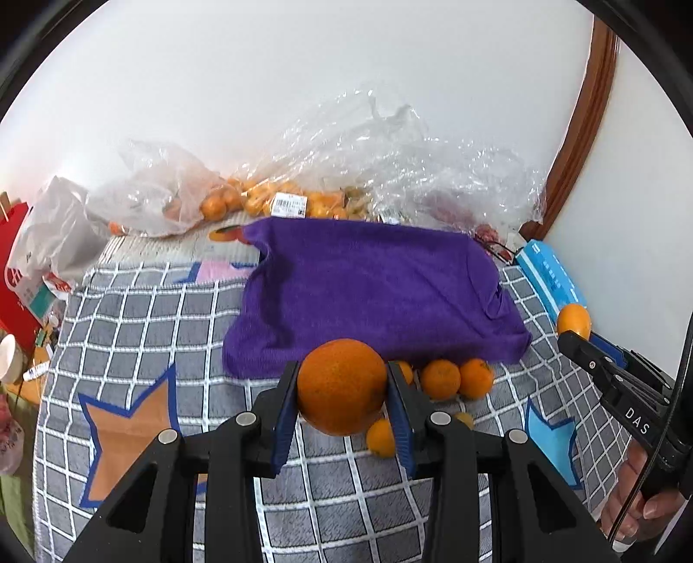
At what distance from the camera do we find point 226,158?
1.282ft

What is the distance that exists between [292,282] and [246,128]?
0.952 ft

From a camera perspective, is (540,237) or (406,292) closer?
(406,292)

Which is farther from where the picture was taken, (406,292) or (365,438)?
(406,292)

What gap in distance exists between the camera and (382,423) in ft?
0.676

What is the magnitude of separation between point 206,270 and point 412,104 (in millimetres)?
433

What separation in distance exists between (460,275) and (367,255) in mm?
149

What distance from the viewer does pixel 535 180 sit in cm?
41.4

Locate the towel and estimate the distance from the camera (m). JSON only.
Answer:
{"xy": [368, 295], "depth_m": 0.324}

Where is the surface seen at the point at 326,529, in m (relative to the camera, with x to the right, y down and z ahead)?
(-0.012, 0.179, 0.152)

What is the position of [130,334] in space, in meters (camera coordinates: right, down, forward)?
(-0.238, 0.038, 0.228)

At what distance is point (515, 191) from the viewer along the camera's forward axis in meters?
0.436

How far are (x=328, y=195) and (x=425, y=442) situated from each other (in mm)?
389

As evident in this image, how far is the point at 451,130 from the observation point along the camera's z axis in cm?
40.8

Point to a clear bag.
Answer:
(164,204)

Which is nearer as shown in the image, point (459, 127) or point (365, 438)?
point (365, 438)

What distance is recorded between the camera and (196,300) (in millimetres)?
275

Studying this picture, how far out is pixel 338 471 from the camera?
19.1 centimetres

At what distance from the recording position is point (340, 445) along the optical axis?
0.208 meters
